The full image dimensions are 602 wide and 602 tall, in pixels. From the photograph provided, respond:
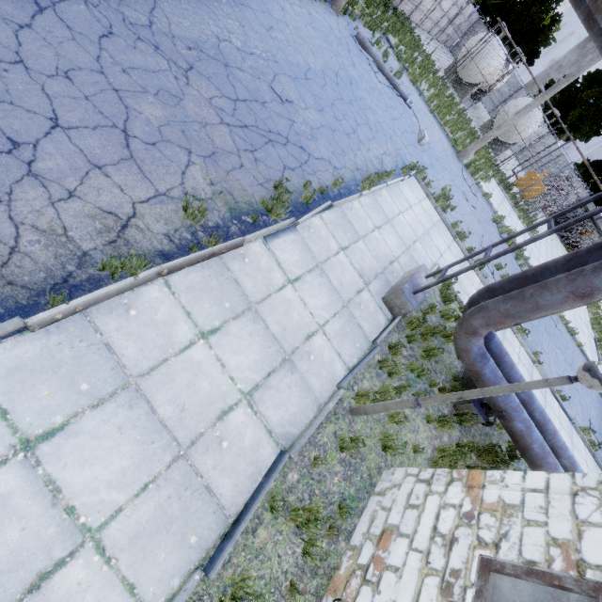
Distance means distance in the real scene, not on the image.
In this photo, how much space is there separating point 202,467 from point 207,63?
769 centimetres

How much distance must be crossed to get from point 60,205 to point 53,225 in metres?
0.30

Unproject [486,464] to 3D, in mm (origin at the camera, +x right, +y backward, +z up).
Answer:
(4352, -7051, -3823)

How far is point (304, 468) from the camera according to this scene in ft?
14.2

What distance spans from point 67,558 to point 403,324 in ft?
22.3

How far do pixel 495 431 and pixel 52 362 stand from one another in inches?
385

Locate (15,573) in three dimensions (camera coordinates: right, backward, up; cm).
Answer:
(-229, -242, -219)

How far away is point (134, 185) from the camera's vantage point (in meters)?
4.35

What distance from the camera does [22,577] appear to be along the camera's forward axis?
7.98 ft

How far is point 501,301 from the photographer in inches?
230

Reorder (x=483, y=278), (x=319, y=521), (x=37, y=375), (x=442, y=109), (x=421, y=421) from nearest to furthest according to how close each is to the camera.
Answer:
(x=37, y=375), (x=319, y=521), (x=421, y=421), (x=483, y=278), (x=442, y=109)

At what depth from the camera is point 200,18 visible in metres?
6.95

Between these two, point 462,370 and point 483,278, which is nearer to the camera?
point 462,370

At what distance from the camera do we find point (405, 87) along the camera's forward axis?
16422 millimetres

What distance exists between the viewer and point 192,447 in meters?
3.55

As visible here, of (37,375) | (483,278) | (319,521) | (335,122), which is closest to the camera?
(37,375)

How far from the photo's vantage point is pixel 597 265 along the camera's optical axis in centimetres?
486

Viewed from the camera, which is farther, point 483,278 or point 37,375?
point 483,278

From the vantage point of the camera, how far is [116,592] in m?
2.74

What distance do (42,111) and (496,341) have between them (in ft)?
30.8

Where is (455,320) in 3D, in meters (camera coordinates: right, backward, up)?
(4.46, -8.68, -0.56)

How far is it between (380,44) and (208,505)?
20086mm
